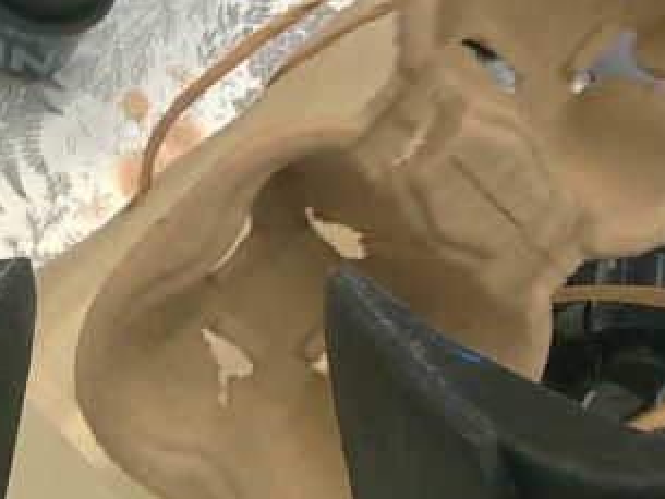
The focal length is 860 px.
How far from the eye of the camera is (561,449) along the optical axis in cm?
7.6

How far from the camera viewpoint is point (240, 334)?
24.3 cm

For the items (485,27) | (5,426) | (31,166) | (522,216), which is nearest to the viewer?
(5,426)

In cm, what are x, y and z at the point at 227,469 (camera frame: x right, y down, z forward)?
(-2.6, 5.4, 21.5)

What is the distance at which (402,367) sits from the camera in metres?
0.100

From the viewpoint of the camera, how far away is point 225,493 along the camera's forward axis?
213mm

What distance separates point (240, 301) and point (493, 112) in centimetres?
8.6

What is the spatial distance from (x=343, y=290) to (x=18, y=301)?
0.052 metres

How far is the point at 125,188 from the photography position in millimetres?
553

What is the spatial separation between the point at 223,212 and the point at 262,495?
0.077 meters

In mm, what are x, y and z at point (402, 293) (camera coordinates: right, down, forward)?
(18, 12, 243)

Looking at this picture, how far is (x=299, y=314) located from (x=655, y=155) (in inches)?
3.99

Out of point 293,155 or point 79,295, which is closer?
point 293,155

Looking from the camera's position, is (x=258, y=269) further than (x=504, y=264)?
Yes

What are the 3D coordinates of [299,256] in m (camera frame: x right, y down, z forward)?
(-0.010, 0.002, 0.243)

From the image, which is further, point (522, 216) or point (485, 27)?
point (485, 27)

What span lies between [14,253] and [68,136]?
3.54 inches

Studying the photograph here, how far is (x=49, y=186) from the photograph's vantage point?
0.529m

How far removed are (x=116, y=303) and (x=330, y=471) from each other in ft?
0.264

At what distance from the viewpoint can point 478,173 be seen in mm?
205

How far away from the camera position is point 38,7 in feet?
1.475

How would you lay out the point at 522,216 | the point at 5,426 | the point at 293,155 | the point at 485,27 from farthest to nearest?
the point at 485,27, the point at 522,216, the point at 293,155, the point at 5,426

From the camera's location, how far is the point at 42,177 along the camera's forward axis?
1.734 feet
